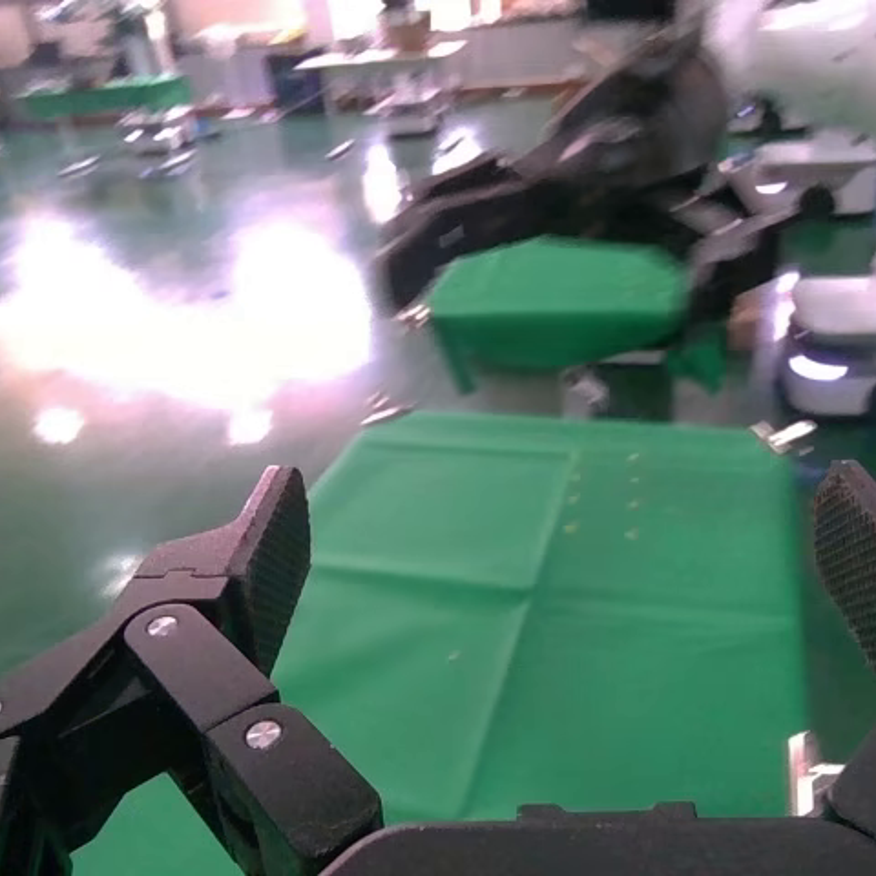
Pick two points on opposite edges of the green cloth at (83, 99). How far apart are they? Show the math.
Physical size ≈ 133.0 cm
Endpoints: (24, 104), (188, 91)
Size in the image = sqrt((188 - 24)^2 + (104 - 91)^2) = 165 px
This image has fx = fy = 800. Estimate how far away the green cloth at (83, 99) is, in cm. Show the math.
Depth = focal length * physical size / size in the image = 800 * 133.0 / 165 = 644.8 cm
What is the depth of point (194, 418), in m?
2.540
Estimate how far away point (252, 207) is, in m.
4.532
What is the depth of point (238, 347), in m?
2.966
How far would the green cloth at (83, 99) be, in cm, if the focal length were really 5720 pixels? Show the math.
Depth = focal length * physical size / size in the image = 5720 * 133.0 / 165 = 4610.7 cm
